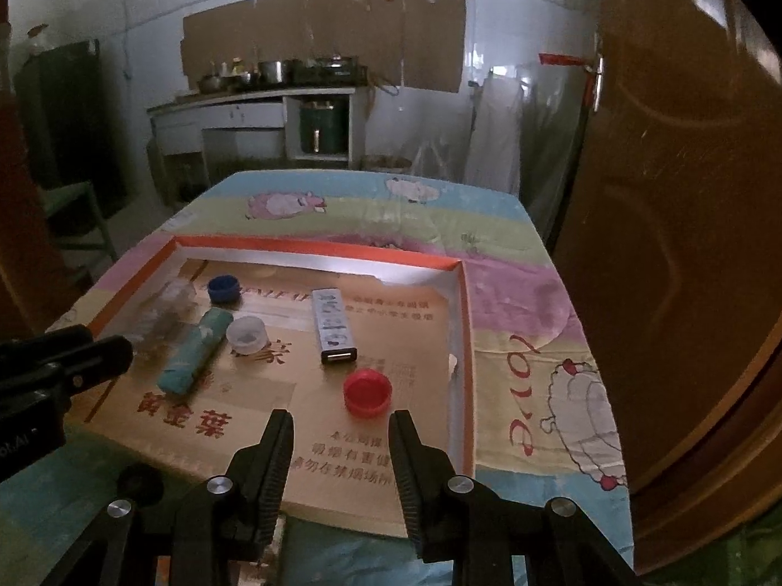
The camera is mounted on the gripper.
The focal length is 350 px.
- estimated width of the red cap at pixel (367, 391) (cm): 3.0
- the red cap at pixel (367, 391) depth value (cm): 21.6
